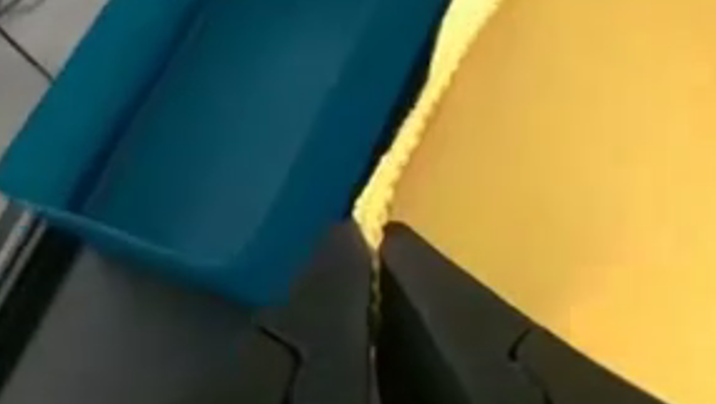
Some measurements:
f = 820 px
Depth check: which is nearer the camera, the spot at pixel (345, 262) or the spot at pixel (96, 267)?
1. the spot at pixel (96, 267)
2. the spot at pixel (345, 262)
2. the spot at pixel (345, 262)

What depth would a depth sensor at the camera report for the spot at pixel (292, 304)?
1. 0.081 m
2. 0.175 m
1. 0.081 m

What distance is the spot at pixel (38, 6) from the camera at?
1. 2.224 m
2. 1.223 m
3. 0.672 m
4. 0.370 m
1. 2.224 m

